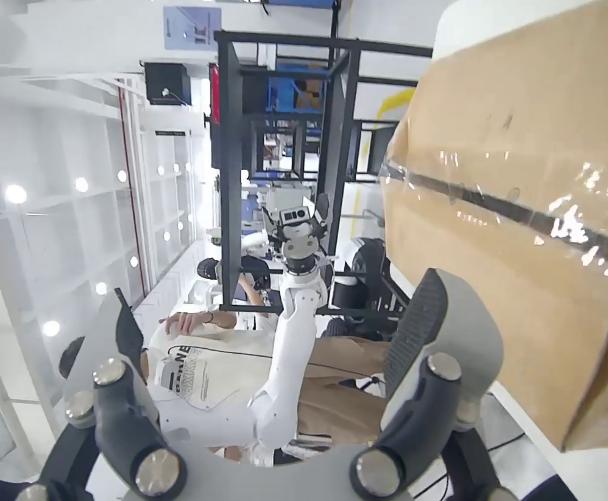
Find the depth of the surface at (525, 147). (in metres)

0.205

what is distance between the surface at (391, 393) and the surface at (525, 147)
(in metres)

0.208

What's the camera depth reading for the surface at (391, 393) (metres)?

0.083

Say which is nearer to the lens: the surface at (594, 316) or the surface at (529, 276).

surface at (594, 316)

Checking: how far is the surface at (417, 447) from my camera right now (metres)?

0.063

